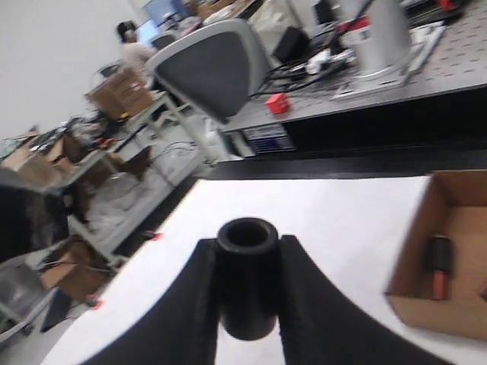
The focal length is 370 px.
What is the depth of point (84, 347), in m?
0.607
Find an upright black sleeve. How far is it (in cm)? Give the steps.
Location: (245, 277)
Endpoints: (247, 217), (251, 340)
Size in pixels = sqrt((251 - 247)^2 + (340 - 217)^2) = 123 px
Actual size ≈ 3.5 cm
Distance = focal length * actual size / size in pixels = 370 * 3.5 / 123 = 10.5 cm
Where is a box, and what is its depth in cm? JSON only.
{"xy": [468, 228], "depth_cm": 39.4}
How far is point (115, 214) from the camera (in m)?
2.601
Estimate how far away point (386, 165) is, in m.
0.570
